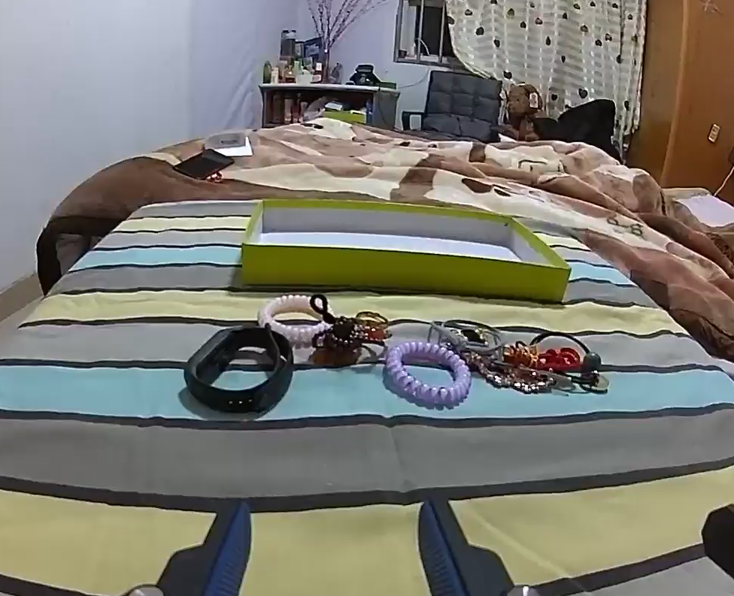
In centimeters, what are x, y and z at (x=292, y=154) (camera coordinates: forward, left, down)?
(117.3, 18.8, -38.4)

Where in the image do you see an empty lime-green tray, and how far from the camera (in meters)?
[399, 264], 0.362 meters

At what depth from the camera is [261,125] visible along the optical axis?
8.789 ft

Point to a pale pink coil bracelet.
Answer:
(294, 316)

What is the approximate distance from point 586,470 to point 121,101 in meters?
1.999

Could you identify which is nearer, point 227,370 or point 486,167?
point 227,370

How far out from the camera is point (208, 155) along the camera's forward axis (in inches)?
40.74

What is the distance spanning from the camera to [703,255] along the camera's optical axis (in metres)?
0.916

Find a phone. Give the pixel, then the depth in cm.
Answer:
(205, 163), 99.8 cm

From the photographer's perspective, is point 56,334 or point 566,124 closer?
point 56,334

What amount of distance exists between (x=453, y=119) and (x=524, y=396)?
2.616 meters

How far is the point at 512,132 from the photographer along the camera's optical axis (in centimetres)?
250.0

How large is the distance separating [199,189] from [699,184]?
80.27 inches

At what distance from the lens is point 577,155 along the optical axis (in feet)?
4.802

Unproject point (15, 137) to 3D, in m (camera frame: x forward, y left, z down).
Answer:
(1.165, 1.143, -0.616)

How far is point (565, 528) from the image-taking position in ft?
0.557

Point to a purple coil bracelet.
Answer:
(427, 373)

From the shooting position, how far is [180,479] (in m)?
0.176

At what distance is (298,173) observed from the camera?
1008mm

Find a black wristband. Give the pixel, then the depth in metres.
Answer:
(239,370), 0.256 metres

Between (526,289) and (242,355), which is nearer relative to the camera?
(242,355)

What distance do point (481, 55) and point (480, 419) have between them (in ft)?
9.149

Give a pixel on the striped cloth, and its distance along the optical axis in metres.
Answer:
(128, 415), 0.209 metres
